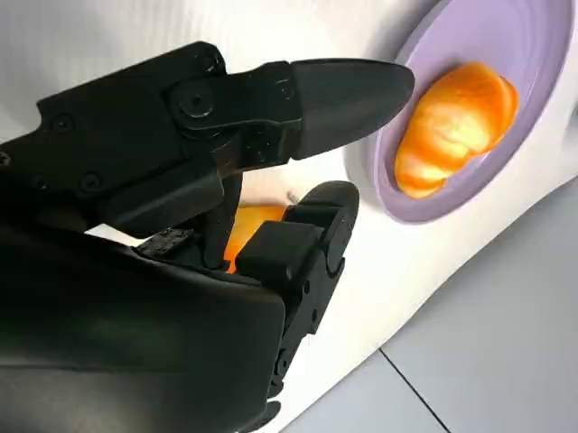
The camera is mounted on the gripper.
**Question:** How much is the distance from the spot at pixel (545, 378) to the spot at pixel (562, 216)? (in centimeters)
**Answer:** 24.0cm

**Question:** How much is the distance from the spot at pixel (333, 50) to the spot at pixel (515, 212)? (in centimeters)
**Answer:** 42.6cm

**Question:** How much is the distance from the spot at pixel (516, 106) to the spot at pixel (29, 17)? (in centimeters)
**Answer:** 27.6cm

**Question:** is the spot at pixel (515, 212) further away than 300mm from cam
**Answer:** yep

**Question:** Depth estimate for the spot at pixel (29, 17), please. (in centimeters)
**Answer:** 13.3cm

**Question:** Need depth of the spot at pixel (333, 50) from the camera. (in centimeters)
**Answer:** 19.9cm

